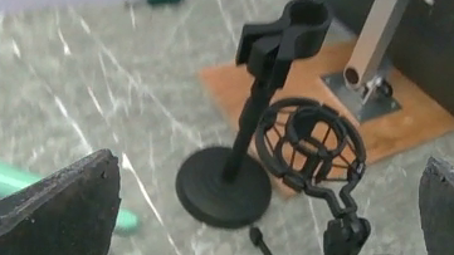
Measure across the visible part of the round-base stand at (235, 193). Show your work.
True span: about 10.7 cm
Edges: (180, 168), (266, 208)
Apparent span = sqrt((266 - 180)^2 + (208 - 168)^2) = 95 px
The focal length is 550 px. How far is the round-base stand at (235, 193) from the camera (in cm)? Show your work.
Distance from the camera = focal length * true span / apparent span = 550 * 10.7 / 95 = 61.9 cm
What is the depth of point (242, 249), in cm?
57.7
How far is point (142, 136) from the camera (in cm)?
64.1
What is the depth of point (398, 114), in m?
0.812
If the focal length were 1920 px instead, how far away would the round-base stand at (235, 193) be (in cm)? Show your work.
Distance from the camera = focal length * true span / apparent span = 1920 * 10.7 / 95 = 216.3 cm
